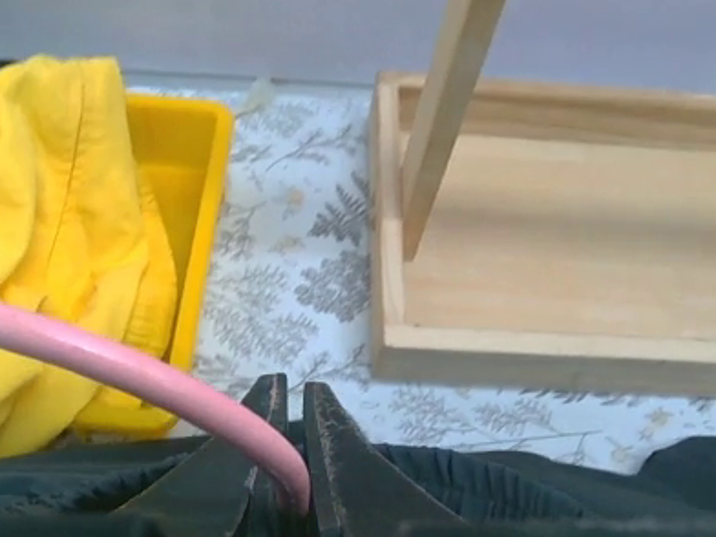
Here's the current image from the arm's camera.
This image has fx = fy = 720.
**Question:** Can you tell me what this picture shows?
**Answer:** A dark gripper holds a curved pink object above a surface with a grey leafy pattern, with a yellow bin of yellow cloth on the left and a light wooden tray-like frame on the right.

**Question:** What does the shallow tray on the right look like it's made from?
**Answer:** It looks like it's made of pale, unpainted wood.

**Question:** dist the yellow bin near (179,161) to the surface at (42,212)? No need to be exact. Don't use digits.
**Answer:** five inches

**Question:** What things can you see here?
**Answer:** A yellow bin, yellow fabric, a curved pink tube-like object, a wooden tray with an upright post, a leaf-patterned surface and dark gripper fingers.

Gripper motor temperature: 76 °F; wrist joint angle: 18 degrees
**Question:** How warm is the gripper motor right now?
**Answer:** 76 °F

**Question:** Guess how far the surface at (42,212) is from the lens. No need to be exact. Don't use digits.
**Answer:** sixteen inches

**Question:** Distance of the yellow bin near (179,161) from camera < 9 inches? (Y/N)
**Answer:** N

